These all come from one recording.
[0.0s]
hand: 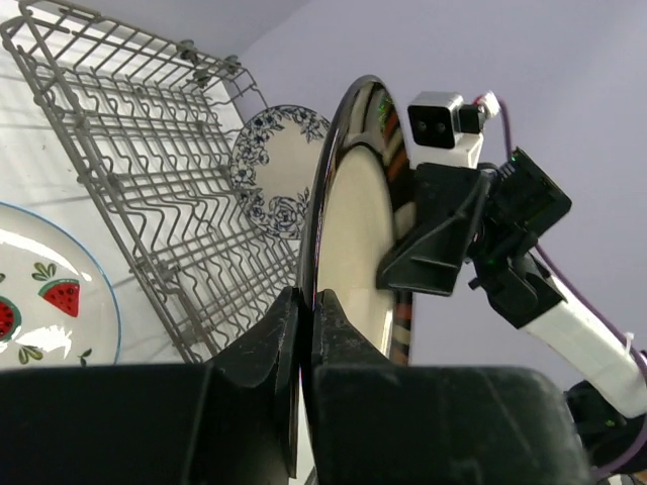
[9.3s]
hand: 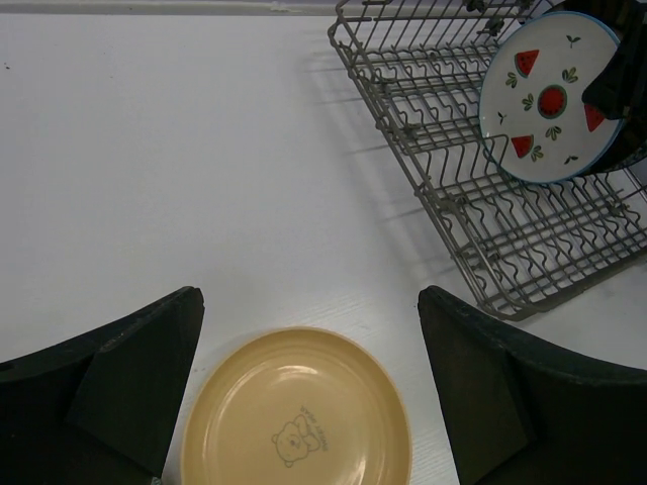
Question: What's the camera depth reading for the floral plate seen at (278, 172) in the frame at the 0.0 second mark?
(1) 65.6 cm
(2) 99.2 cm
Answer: (1) 65.6 cm

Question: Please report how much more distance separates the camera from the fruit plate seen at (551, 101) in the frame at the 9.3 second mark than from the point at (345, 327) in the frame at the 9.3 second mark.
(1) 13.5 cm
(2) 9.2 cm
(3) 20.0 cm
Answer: (2) 9.2 cm

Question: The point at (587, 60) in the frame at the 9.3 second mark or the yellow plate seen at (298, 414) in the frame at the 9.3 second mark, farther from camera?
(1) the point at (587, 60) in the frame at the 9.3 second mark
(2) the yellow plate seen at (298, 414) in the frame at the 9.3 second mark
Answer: (1) the point at (587, 60) in the frame at the 9.3 second mark

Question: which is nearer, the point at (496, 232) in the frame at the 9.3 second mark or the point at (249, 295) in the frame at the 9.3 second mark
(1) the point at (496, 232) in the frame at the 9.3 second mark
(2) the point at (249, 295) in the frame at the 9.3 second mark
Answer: (2) the point at (249, 295) in the frame at the 9.3 second mark

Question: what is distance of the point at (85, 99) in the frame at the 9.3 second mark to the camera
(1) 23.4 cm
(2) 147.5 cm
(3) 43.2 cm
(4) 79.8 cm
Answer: (3) 43.2 cm

